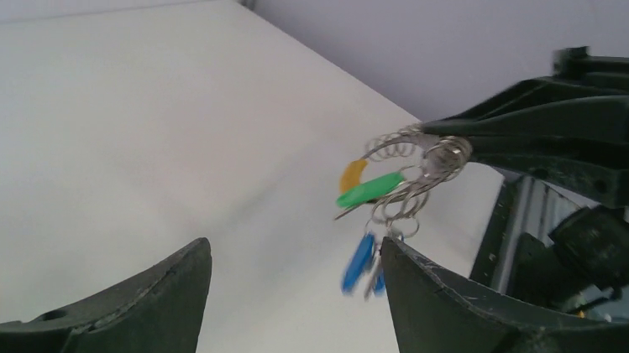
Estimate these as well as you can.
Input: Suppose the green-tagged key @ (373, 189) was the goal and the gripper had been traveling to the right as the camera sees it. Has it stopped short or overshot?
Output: Stopped short.
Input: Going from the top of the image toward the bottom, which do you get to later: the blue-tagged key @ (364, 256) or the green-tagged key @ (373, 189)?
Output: The blue-tagged key.
